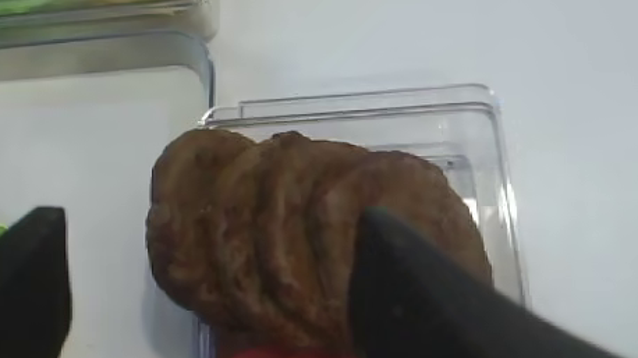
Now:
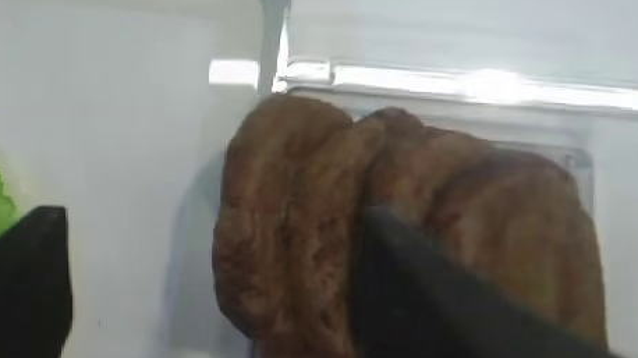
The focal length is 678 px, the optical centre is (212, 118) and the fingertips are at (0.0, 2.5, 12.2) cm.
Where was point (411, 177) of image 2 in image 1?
[294, 172]
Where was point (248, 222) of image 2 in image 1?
[168, 211]
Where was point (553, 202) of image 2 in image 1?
[419, 186]
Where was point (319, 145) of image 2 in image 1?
[228, 161]
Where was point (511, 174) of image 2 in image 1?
[374, 163]
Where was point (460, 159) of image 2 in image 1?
[336, 158]
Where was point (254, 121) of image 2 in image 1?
[173, 143]
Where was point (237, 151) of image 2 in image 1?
[159, 165]
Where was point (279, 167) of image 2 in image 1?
[193, 175]
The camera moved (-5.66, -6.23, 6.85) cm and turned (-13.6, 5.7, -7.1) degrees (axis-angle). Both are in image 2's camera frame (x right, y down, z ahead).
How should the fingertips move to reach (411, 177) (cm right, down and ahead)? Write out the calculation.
In image 1: (294, 172)
Lens distortion: small
Without the rotation = (294, 172) rotated by (13.6, -5.7, 7.1) degrees = (229, 16)
Parallax in x = 229 - 411 = -182 px
Pixels from centre = 229 - 212 = 17 px
Depth = (focal length * move right - pixels from centre * move ahead) / parallax = (678 * (-5.66) - 17 * 6.85) / (-182) = (-3837.48 - 116.45) / (-182) = -3953.93 / (-182) = 21.7 cm
Right of the camera = (x - centre x) * depth / focal length = (411 - 212) * 21.7 / 678 = 6.4 cm
Down from the camera = (y - centre y) * depth / focal length = (177 - 118) * 21.7 / 678 = 1.9 cm
Offset = (right, down, depth) - fingertips = (6.4, 1.9, 21.7) - (0.0, 2.5, 12.2) = (6.4, -0.6, 9.5) cm
Is that point where the fingertips would close? no
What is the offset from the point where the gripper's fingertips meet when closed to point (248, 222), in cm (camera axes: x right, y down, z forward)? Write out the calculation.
In image 1: (168, 211)
Lens distortion: small
Without the rotation = (168, 211) rotated by (13.6, -5.7, 7.1) degrees = (98, 39)
Parallax in y = 39 - 222 = -183 px
Pixels from centre = 39 - 118 = -79 px
Depth = (focal length * move down - pixels from centre * move ahead) / parallax = (678 * (-6.23) - (-79) * 6.85) / (-183) = (-4223.94 - (-541.15)) / (-183) = -3682.79 / (-183) = 20.1 cm
Right of the camera = (x - centre x) * depth / focal length = (248 - 212) * 20.1 / 678 = 1.1 cm
Down from the camera = (y - centre y) * depth / focal length = (222 - 118) * 20.1 / 678 = 3.1 cm
Offset = (right, down, depth) - fingertips = (1.1, 3.1, 20.1) - (0.0, 2.5, 12.2) = (1.1, 0.6, 7.9) cm
Is that point where the fingertips would close? no
